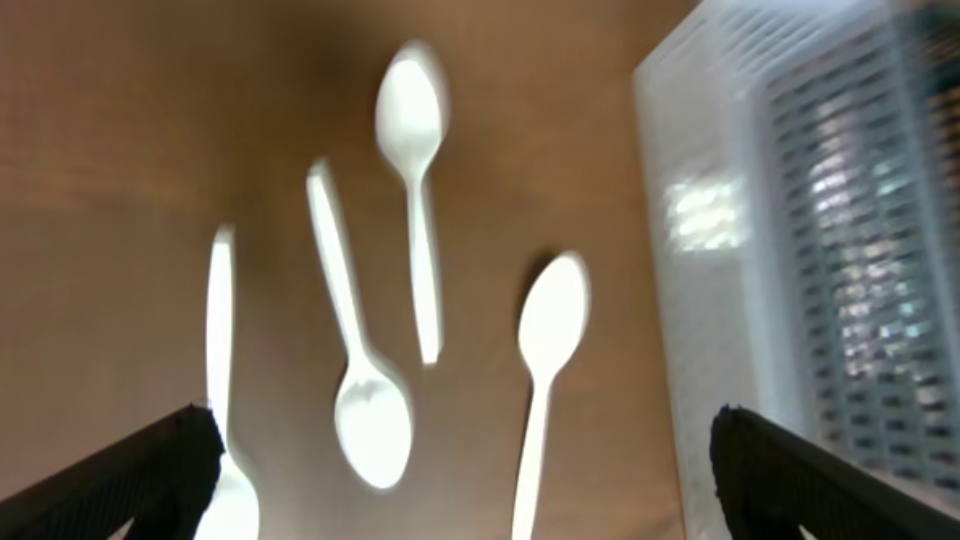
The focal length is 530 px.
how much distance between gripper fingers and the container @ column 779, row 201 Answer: 35.8 centimeters
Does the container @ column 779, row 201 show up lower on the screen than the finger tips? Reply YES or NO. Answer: NO
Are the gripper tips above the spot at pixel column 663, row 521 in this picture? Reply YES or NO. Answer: YES
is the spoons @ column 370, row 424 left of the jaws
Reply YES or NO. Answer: YES
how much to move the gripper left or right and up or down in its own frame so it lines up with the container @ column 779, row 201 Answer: 22.4 centimeters to the right and 5.8 centimeters down
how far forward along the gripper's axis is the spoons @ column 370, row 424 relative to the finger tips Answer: 13.2 centimeters
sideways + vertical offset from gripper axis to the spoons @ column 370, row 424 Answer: 4.5 centimeters to the left and 12.7 centimeters down
